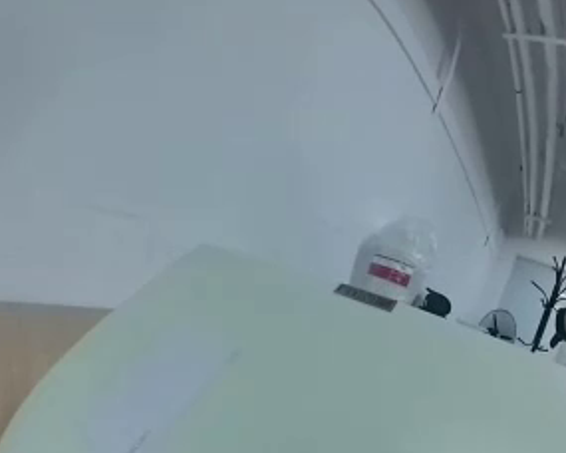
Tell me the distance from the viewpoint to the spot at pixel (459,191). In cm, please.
233.7 cm or so.
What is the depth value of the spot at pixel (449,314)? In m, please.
2.877 m, roughly.
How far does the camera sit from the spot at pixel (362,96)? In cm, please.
Looks like 127.7 cm.
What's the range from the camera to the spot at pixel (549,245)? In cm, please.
Depth: 376.0 cm.
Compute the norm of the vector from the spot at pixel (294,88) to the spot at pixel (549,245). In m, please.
About 4.846 m, straight-line.
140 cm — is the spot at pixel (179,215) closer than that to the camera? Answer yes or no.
yes
